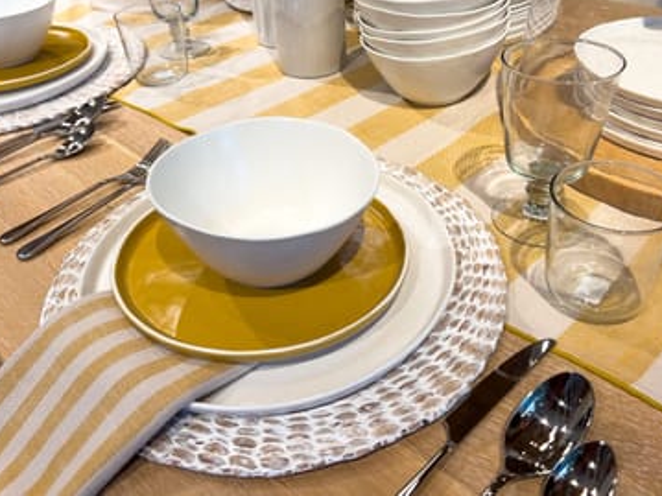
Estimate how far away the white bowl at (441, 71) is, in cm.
72.0
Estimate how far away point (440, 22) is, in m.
0.694
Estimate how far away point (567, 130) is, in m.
0.559
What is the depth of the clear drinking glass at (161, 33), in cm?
91.4
